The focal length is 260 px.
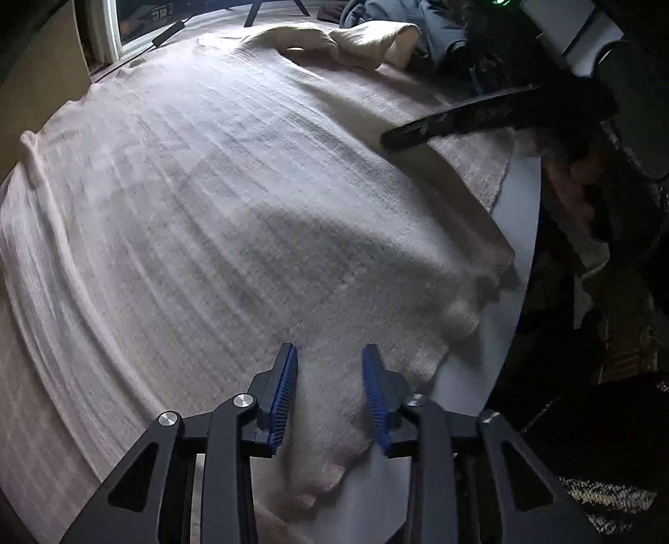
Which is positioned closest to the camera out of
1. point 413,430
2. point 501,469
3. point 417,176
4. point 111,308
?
point 501,469

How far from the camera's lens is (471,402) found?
12.4 centimetres

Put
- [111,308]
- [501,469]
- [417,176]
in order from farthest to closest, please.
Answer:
[417,176]
[111,308]
[501,469]

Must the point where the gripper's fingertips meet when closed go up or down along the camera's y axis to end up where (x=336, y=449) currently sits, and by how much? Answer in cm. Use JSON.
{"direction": "down", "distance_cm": 5.0}

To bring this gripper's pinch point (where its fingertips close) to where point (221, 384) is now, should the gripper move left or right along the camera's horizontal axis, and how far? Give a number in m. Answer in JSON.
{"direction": "left", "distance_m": 0.054}

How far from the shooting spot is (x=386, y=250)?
140 mm

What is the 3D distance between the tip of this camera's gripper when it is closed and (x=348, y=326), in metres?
0.015

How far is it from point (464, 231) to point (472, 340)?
0.073 metres

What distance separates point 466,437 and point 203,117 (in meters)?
0.261

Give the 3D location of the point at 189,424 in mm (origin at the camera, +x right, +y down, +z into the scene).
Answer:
(-48, 48, 67)

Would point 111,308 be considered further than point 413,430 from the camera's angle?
Yes

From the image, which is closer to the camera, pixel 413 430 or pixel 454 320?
pixel 413 430

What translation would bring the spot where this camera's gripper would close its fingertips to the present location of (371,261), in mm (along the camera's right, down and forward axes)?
(22, -46, 9)

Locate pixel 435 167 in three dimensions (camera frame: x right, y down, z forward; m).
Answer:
(0.076, -0.085, 0.166)

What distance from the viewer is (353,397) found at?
119 mm

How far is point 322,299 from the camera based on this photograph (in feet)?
0.438

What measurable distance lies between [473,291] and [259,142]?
17.5cm

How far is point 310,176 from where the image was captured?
6.09 inches

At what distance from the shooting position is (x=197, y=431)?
6.5 centimetres

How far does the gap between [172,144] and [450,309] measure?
230 millimetres

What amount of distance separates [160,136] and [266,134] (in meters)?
0.097

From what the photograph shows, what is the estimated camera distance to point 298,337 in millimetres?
127

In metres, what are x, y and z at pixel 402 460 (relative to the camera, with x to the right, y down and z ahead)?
(0.039, 0.098, 0.113)

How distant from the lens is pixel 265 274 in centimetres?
13.2

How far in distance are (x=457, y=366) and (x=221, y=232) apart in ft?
0.503

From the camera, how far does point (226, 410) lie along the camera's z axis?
0.231ft

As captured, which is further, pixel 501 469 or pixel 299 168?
pixel 299 168
